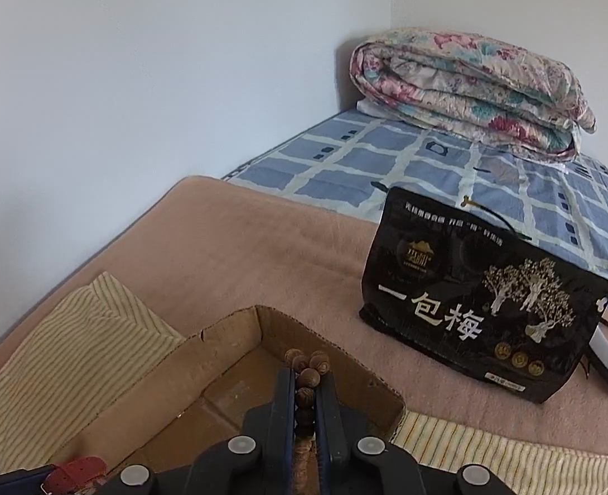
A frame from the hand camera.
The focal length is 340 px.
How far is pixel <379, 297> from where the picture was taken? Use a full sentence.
Looking through the camera, pixel <379, 297> is about 0.337m away.
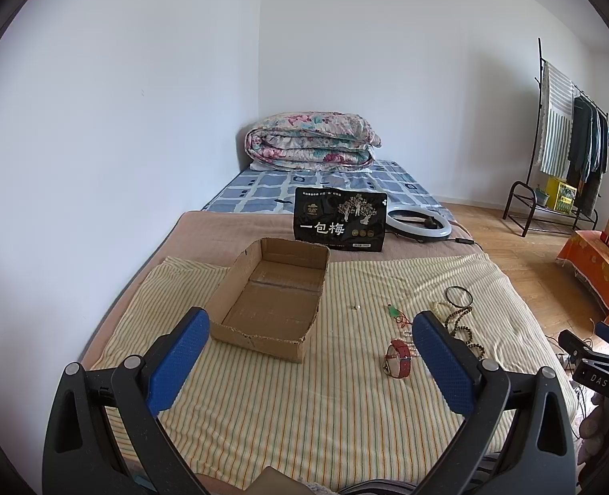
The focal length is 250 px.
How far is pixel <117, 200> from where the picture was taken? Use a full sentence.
Looking through the camera, pixel <117, 200> is about 0.442m away.
